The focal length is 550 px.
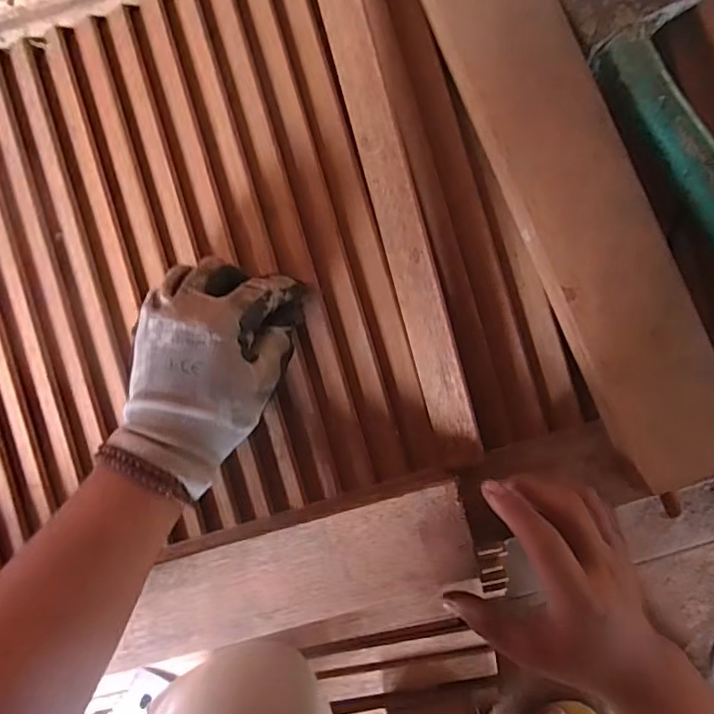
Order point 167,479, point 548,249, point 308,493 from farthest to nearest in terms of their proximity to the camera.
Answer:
point 308,493, point 548,249, point 167,479

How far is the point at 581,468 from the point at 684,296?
12.8 centimetres

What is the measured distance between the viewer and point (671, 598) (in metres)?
0.511

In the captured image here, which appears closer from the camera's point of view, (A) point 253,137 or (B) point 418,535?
(B) point 418,535

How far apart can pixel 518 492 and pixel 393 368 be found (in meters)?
0.122

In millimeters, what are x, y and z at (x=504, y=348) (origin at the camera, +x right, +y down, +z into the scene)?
(105, -5, 380)

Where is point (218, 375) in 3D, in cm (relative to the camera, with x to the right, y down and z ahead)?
(-7.9, 1.1, 31.9)

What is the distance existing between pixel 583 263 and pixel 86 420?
14.31 inches

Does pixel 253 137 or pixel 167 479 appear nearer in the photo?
pixel 167 479

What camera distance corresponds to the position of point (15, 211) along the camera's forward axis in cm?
42.5

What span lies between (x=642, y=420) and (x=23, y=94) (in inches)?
19.20

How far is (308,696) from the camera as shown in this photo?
42.9cm

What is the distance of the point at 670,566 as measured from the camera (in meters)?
0.515

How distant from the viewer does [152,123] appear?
0.418m

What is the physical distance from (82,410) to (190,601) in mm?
165

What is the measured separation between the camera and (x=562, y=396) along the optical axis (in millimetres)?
373

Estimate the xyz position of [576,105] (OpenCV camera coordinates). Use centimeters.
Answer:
(13.5, -15.4, 33.5)

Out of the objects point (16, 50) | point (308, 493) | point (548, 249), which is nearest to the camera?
point (548, 249)

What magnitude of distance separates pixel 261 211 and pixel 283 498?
207mm

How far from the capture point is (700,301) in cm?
36.6

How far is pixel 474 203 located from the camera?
0.387 meters

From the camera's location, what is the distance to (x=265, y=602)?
1.116 feet

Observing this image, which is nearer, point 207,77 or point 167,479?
point 167,479
